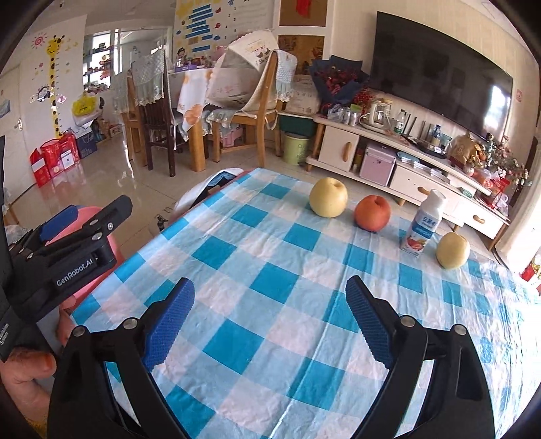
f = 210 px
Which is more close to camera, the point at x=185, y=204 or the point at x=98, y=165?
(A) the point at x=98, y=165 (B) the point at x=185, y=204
B
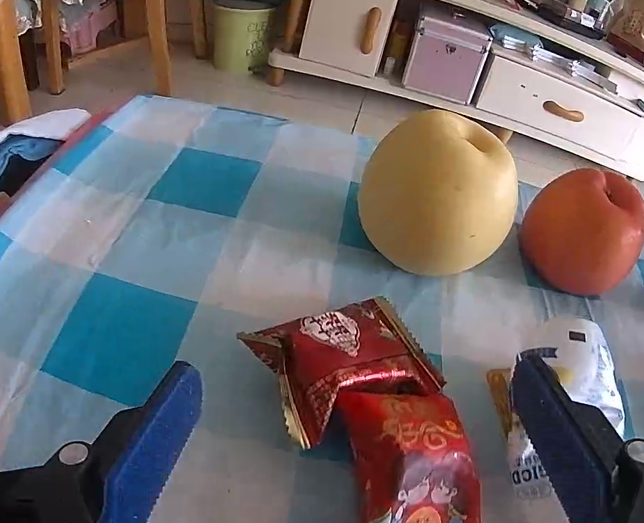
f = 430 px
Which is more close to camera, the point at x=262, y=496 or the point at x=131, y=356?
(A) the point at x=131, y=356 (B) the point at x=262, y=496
B
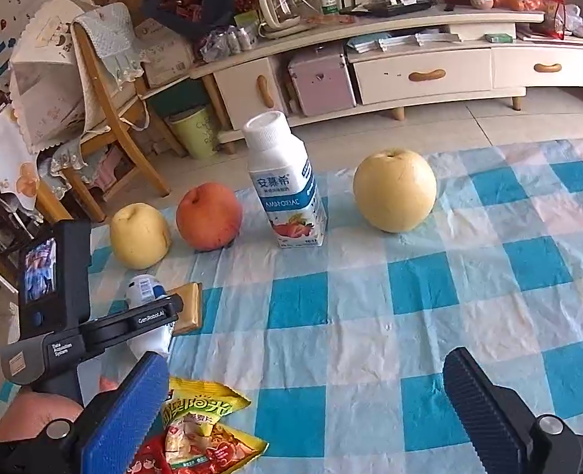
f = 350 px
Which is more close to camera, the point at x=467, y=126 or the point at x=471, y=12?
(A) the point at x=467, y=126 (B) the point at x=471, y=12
B
